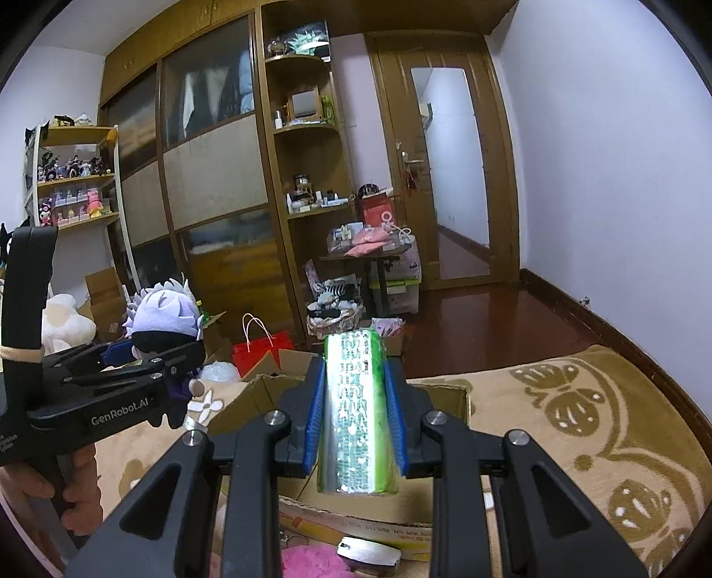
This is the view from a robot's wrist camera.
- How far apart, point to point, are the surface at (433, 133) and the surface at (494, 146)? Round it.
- Just about 45 centimetres.
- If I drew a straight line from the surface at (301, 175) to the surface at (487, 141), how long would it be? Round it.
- Approximately 130 centimetres.
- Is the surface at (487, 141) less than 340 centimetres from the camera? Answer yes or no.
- yes
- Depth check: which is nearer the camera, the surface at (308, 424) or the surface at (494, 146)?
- The closer one is the surface at (308, 424).
